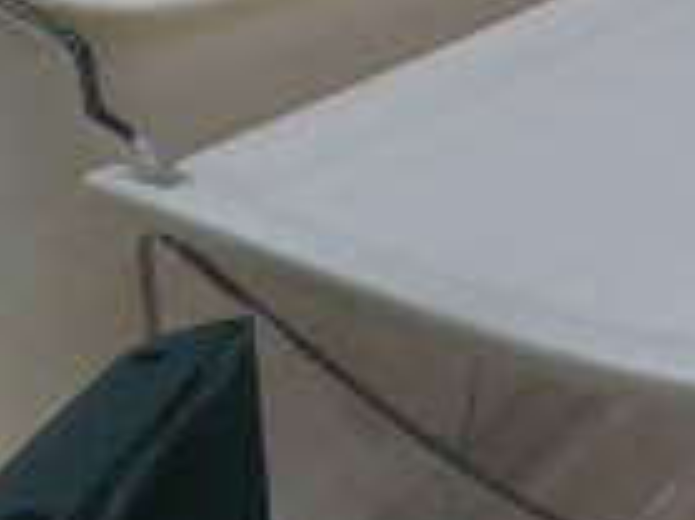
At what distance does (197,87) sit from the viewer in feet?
0.389

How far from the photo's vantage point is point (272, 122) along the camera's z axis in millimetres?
119

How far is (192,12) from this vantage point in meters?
0.113

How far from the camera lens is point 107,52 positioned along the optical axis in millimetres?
110

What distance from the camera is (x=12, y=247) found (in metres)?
0.138

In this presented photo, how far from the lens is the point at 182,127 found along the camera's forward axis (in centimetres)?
12.1

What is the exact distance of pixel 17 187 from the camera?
0.129m

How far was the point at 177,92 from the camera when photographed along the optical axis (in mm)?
118

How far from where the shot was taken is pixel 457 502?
9.37 inches
